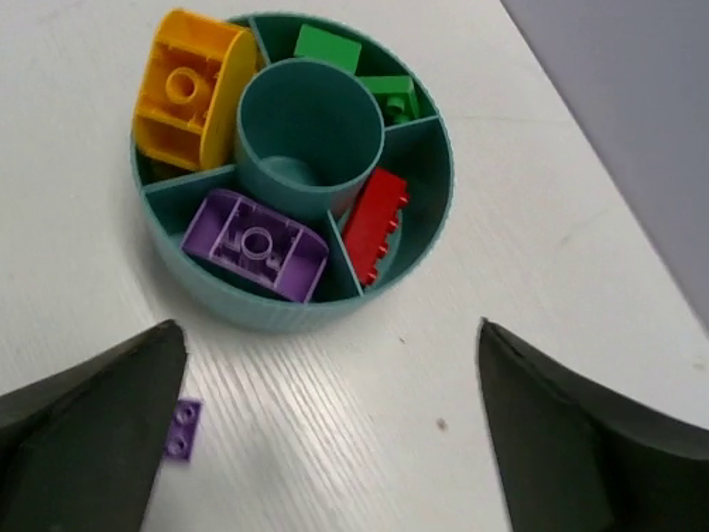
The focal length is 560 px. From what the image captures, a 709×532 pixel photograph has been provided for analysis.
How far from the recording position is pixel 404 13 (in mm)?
411

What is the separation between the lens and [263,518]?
29.3 centimetres

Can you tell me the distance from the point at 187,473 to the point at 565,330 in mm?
254

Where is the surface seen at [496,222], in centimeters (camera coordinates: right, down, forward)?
(9.8, -3.0, 38.2)

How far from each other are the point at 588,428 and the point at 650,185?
373 millimetres

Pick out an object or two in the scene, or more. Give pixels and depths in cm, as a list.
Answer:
- teal bowl (271,309): 24.1 cm

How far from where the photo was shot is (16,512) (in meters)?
0.070

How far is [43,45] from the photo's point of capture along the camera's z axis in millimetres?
332

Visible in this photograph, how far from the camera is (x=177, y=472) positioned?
288mm

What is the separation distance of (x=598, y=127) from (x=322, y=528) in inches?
13.34

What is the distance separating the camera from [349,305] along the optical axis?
0.239 m

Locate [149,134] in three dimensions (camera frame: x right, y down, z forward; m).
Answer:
(-0.083, -0.053, 0.223)

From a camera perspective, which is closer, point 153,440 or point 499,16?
point 153,440

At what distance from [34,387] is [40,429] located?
23mm

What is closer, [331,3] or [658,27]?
[658,27]

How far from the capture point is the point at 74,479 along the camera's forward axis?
85 mm

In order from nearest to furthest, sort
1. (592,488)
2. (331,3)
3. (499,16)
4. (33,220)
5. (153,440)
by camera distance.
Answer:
(592,488), (153,440), (33,220), (331,3), (499,16)

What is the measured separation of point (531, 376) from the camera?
104mm
